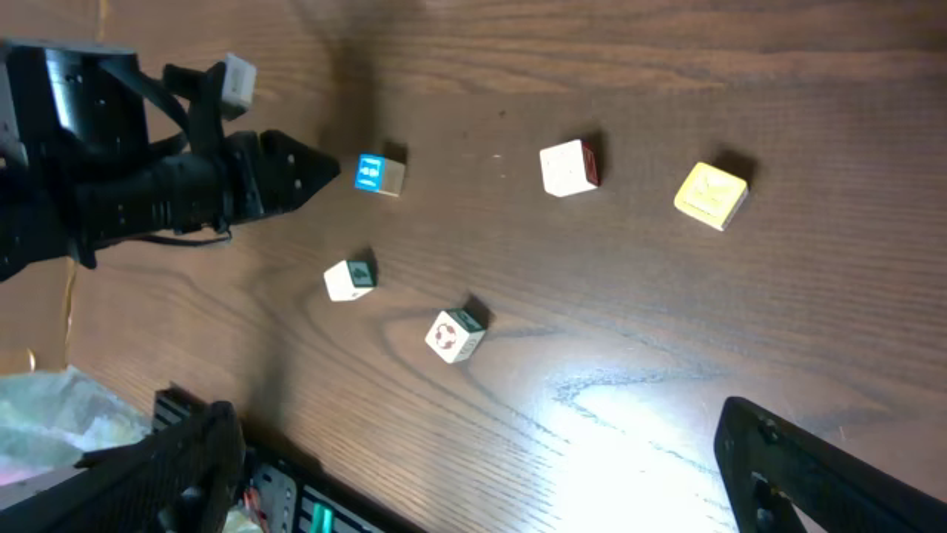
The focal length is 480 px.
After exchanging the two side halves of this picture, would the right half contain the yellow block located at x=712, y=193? no
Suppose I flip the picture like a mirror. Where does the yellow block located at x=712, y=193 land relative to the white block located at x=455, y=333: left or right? left
